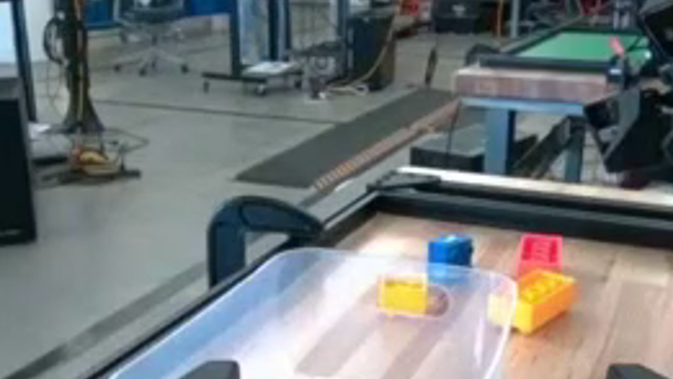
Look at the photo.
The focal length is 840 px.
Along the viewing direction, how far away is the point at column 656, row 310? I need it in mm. 592 millimeters.
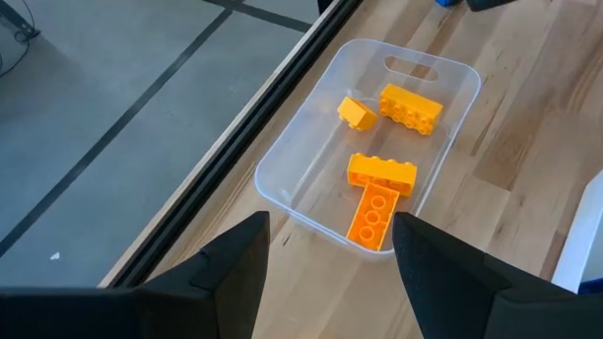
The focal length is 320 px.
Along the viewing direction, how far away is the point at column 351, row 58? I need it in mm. 354 millimeters.
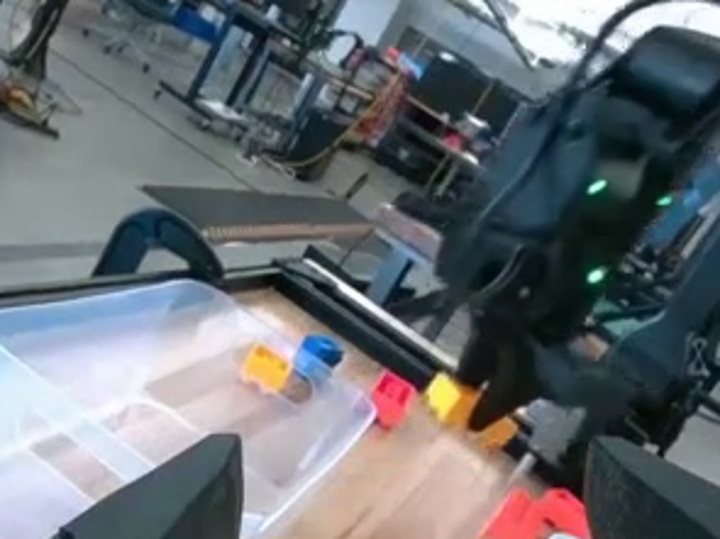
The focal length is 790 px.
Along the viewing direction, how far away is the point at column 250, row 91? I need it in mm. 4807 millimeters.
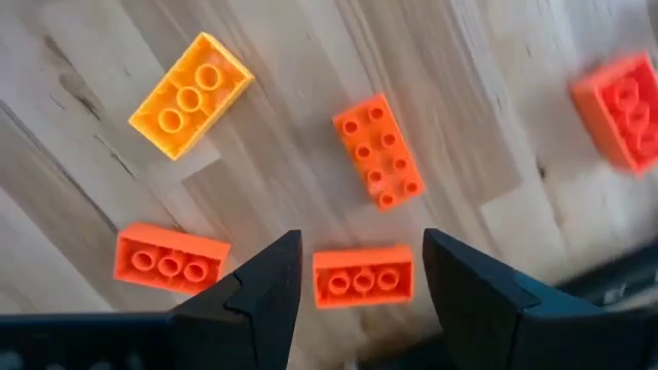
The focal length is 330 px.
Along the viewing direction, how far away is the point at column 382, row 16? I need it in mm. 192 millimeters.
